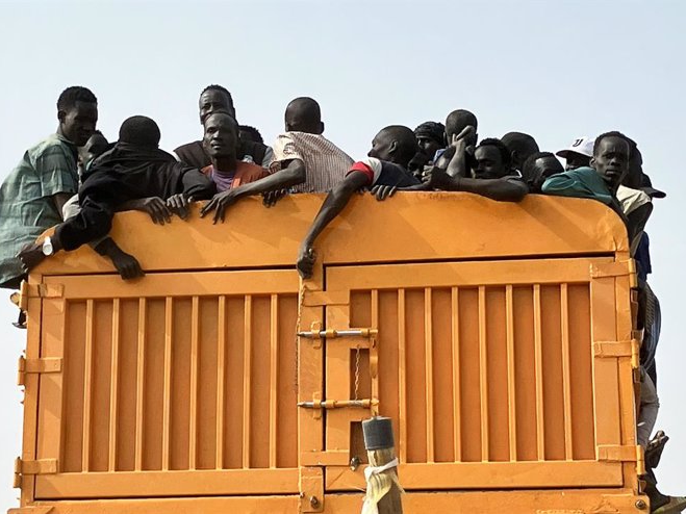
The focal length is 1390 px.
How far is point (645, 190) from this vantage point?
8.71 m

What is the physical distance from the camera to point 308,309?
23.7 ft

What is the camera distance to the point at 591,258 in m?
7.12

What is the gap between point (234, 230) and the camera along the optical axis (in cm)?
746

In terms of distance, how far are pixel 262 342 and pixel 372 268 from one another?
0.70 metres

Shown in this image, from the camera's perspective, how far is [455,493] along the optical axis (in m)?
7.01

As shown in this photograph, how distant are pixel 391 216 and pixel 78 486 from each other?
7.11ft

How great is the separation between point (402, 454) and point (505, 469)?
527 millimetres

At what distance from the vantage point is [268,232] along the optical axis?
7421mm

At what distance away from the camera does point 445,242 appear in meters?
7.24

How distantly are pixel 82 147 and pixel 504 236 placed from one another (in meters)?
2.83

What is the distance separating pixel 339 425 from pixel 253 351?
0.61m

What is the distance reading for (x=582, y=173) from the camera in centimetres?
754

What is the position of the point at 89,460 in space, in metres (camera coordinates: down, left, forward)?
(1.08, 1.34, 7.36)

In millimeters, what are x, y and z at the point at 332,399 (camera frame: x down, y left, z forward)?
(732, 54, 7183)

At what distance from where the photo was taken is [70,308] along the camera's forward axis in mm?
7500

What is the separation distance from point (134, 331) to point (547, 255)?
2.21 metres

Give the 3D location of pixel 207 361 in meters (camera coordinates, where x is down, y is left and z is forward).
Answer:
(0.55, 0.72, 7.38)
